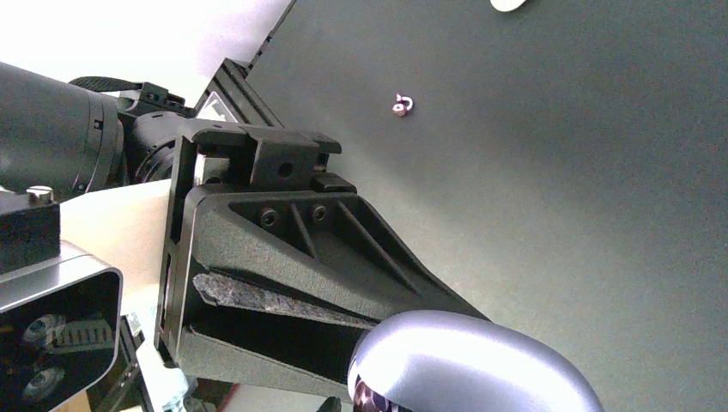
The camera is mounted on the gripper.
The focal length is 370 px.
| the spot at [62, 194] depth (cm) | 19.2 |
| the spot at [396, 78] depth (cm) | 48.6 |
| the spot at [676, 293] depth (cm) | 31.4 |
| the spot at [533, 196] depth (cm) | 38.3 |
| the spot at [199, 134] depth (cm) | 12.2 |
